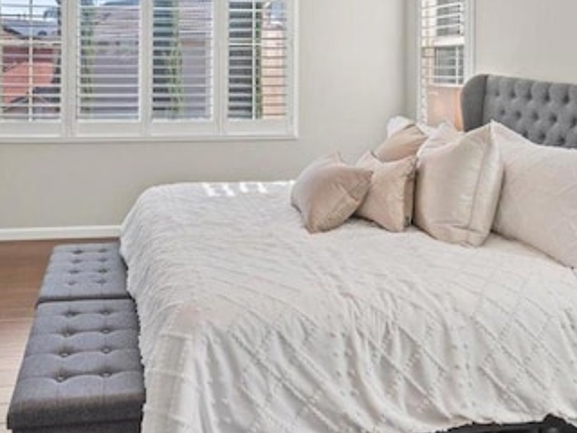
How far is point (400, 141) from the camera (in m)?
3.305
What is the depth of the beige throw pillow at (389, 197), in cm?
297.5
